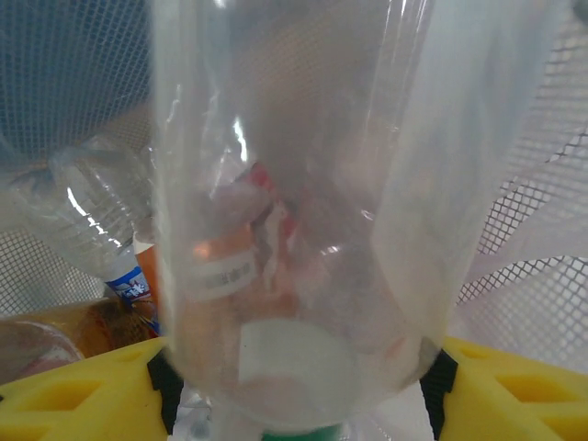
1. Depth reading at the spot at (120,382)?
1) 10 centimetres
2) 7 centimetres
2)
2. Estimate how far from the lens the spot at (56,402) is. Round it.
6 centimetres
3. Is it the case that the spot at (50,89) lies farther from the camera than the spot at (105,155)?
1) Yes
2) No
2)
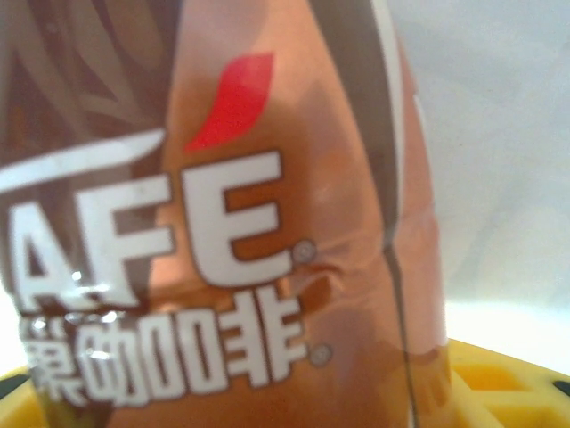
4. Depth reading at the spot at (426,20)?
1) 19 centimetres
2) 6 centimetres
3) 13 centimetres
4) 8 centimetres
4)
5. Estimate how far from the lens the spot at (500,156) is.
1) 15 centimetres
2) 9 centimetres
2)
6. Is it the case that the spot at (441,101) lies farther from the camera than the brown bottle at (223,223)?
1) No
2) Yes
2)
